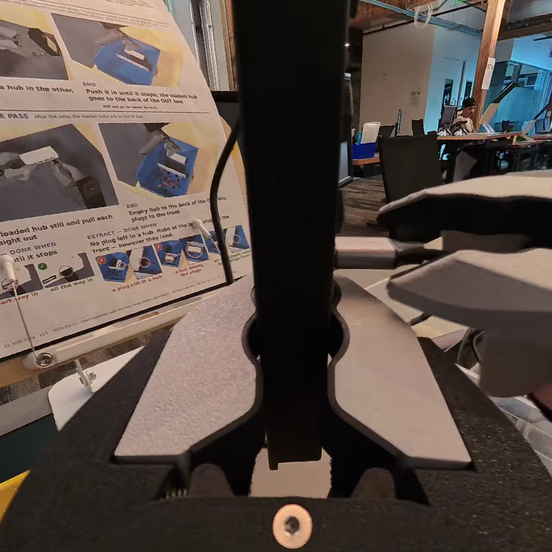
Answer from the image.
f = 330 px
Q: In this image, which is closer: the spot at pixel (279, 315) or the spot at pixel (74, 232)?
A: spot at pixel (279, 315)
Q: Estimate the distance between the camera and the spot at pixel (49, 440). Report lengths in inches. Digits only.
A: 15.0
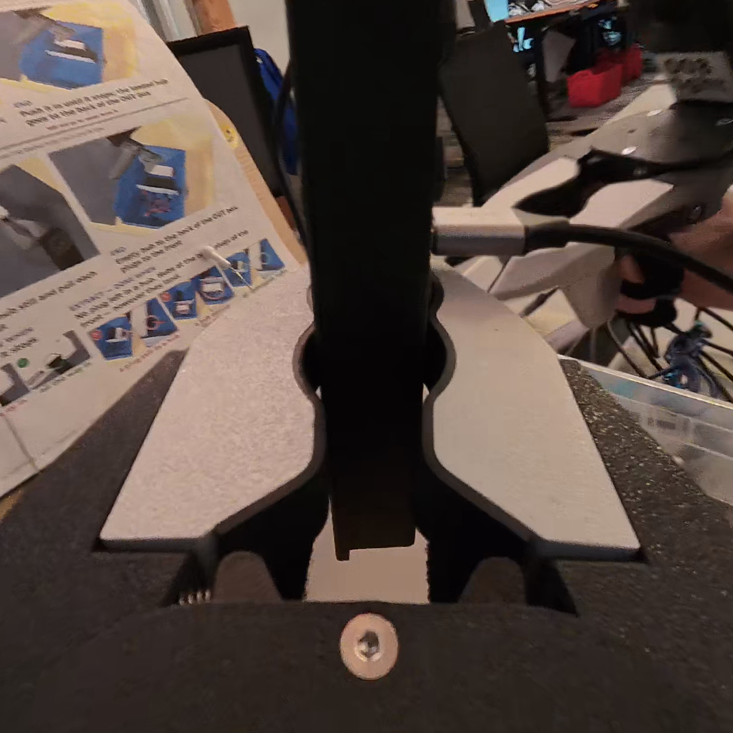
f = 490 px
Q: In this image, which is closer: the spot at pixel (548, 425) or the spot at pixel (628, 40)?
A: spot at pixel (548, 425)
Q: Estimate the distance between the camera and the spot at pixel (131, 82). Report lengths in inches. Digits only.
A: 14.9
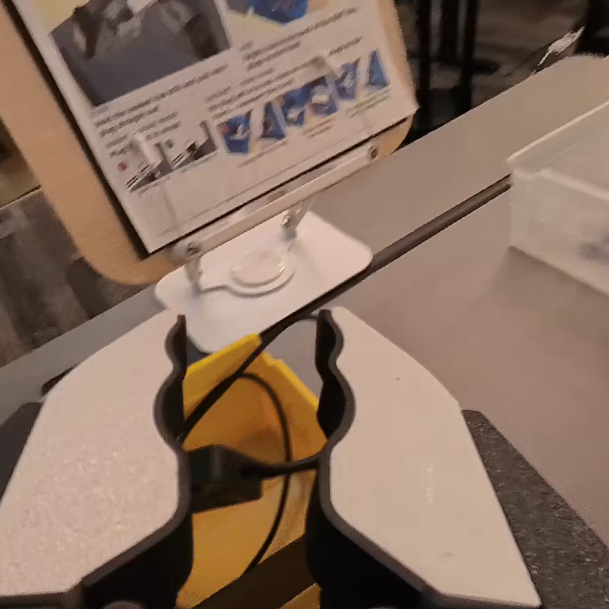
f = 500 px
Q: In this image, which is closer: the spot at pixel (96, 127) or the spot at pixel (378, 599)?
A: spot at pixel (378, 599)
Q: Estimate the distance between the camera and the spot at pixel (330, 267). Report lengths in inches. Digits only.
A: 22.8
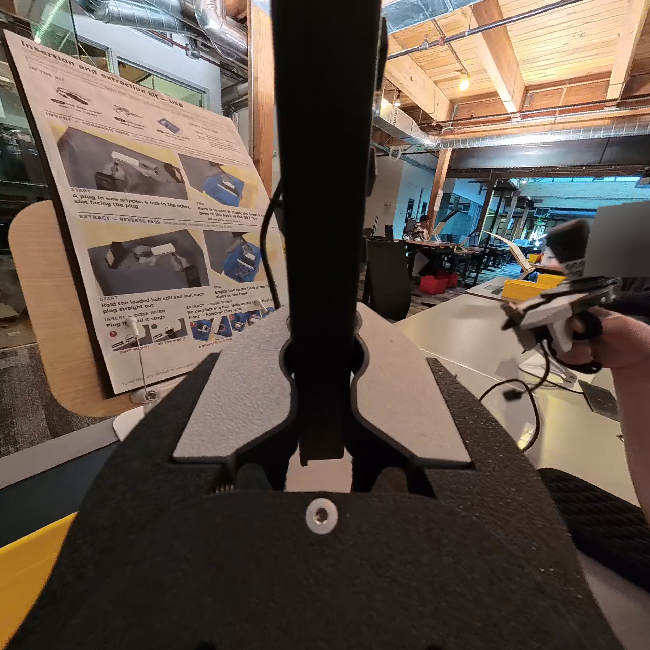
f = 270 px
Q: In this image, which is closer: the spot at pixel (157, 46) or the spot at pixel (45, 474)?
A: spot at pixel (45, 474)
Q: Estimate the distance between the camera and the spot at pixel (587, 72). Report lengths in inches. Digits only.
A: 155.7
